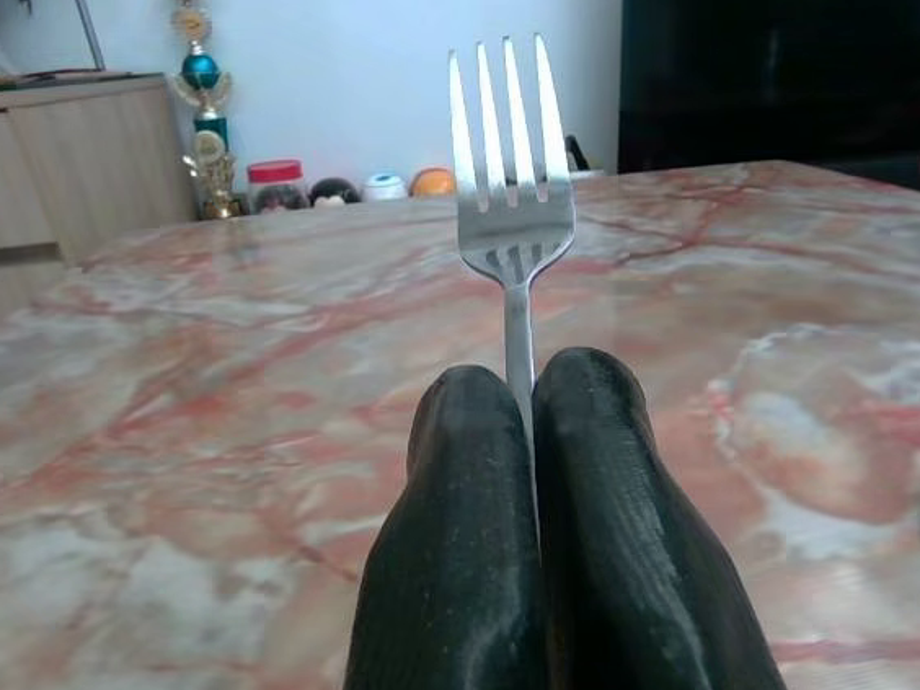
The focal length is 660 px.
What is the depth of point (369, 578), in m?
0.067
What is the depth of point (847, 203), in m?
0.679
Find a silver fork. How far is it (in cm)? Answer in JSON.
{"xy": [517, 229], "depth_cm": 13.3}
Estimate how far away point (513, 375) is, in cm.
11.2
